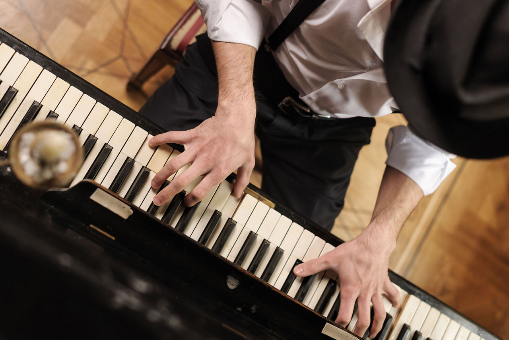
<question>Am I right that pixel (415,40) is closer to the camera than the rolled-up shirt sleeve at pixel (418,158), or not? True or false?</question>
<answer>True.</answer>
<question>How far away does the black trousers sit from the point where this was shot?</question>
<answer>Around 37.6 inches.</answer>
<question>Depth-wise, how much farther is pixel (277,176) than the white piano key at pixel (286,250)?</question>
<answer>Around 10.3 inches.</answer>
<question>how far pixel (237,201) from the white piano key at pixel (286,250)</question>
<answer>Around 4.8 inches.</answer>
